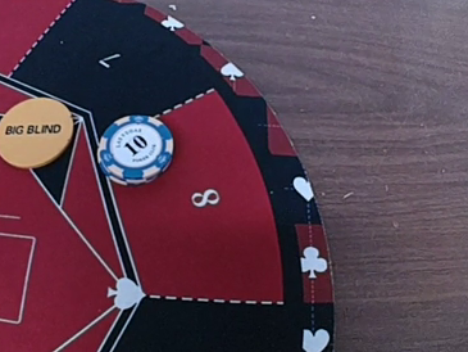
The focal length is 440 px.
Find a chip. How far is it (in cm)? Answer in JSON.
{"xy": [135, 153], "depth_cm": 23.0}
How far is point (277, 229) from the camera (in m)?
0.221
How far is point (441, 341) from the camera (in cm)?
19.3
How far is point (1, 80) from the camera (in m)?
0.266
